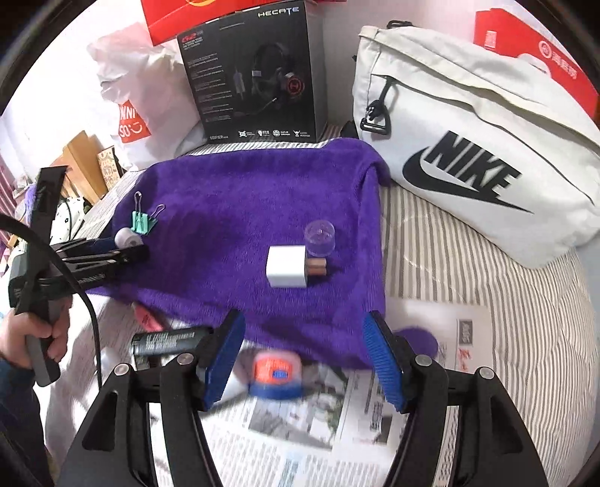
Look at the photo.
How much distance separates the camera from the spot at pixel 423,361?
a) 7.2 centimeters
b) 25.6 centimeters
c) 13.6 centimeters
a
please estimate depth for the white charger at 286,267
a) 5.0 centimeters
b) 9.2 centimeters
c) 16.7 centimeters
c
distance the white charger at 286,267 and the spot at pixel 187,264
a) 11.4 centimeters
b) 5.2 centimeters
a
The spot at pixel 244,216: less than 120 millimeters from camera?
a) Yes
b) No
b
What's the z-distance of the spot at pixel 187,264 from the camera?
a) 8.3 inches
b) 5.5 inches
a
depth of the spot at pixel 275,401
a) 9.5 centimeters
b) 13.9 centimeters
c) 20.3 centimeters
b
